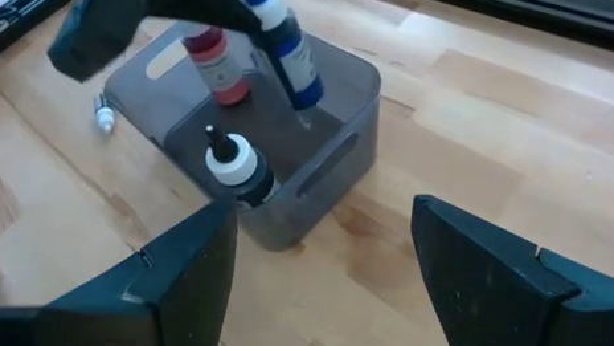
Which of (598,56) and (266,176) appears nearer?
(266,176)

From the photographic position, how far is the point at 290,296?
0.300m

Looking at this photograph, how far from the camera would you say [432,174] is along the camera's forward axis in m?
0.325

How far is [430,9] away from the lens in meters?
0.418

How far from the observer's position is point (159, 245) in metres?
0.077

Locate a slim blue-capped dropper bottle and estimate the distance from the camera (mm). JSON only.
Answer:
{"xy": [283, 35], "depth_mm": 273}

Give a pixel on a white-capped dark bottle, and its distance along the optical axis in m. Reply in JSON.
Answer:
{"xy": [236, 167], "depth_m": 0.244}

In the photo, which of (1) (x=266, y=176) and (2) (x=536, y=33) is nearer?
(1) (x=266, y=176)

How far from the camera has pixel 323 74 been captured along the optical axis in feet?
1.125

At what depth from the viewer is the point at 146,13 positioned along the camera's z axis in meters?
0.194

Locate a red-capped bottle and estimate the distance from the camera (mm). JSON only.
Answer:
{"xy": [213, 65], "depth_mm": 359}

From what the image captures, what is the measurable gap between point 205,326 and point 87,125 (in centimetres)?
42.4

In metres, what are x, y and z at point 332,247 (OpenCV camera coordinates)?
(0.018, 0.052, 0.312)

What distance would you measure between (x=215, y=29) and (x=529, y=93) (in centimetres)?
25.7

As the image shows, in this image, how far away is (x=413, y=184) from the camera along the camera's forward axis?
1.062 ft

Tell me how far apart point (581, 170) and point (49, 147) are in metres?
0.476

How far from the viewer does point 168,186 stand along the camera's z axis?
14.74 inches

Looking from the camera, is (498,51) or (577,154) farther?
(498,51)

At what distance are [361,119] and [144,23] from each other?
37.4cm

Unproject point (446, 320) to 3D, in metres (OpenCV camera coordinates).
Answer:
(0.029, 0.031, 0.093)
